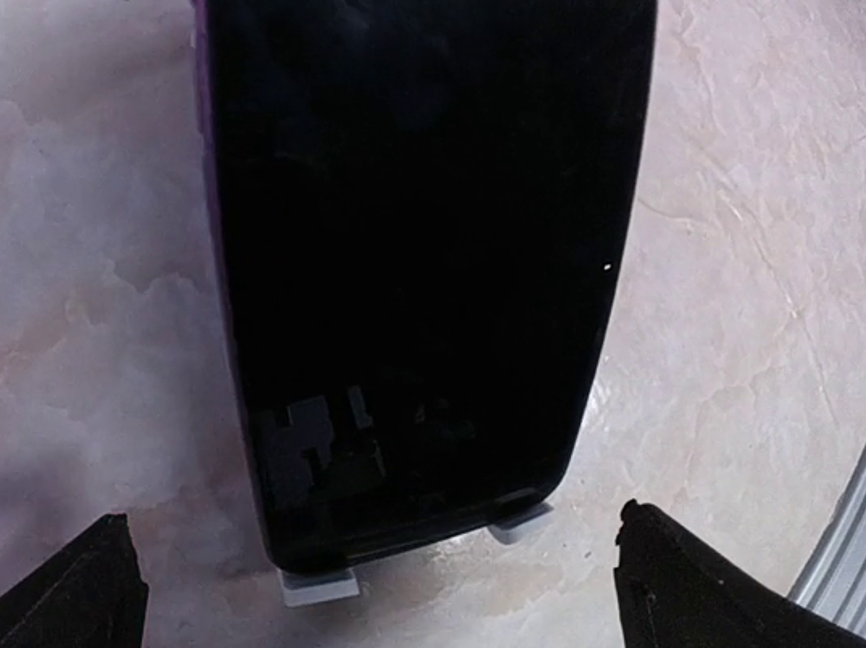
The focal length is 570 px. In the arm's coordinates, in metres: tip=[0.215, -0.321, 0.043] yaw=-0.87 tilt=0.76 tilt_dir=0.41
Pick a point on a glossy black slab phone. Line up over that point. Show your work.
Glossy black slab phone: at (424, 68)
Spot straight below the gripper: (363, 537)
Error right in the picture ≈ -0.004 m
Error up in the picture ≈ 0.069 m
Picture right, in the arm's axes = (cos(yaw), sin(yaw)) = (cos(-0.87), sin(-0.87)) = (0.645, -0.764)
Picture up, in the arm's axes = (-sin(yaw), cos(yaw)) = (0.764, 0.645)
Move = error right · picture right + error up · picture up = -0.004 · (0.645, -0.764) + 0.069 · (0.764, 0.645) = (0.050, 0.048) m
Target = tip + move = (0.215, -0.321) + (0.050, 0.048) = (0.265, -0.273) m
Distance to move = √(0.050² + 0.048²) = 0.069 m
Already lined up (within 0.02 m)? 0.069 ≥ 0.02, so no
